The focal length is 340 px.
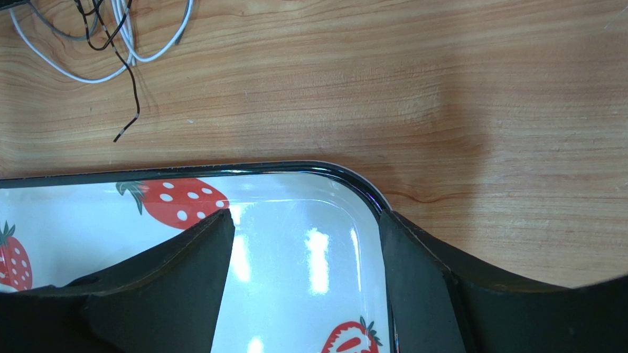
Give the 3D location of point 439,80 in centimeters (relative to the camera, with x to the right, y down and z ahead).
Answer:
(5.7, -4.4, 15.6)

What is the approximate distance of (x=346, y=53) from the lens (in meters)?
0.168

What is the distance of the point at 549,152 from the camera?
14.7 cm

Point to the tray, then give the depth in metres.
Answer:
(306,252), 0.189 metres

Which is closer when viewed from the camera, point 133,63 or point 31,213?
point 133,63

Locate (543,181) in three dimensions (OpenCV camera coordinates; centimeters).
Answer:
(10.0, 0.2, 14.9)

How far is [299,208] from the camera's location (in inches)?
7.28

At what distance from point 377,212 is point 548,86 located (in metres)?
0.089

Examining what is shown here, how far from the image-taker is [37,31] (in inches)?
9.25

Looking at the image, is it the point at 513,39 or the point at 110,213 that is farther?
the point at 110,213

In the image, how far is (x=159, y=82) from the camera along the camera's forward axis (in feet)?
0.680

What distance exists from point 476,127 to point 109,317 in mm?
153

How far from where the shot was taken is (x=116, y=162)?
229 millimetres

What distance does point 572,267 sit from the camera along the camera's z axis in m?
0.150

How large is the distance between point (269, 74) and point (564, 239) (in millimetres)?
161

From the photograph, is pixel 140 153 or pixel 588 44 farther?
pixel 140 153

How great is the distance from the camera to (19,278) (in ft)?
0.925

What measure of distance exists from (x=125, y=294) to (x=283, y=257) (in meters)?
0.136
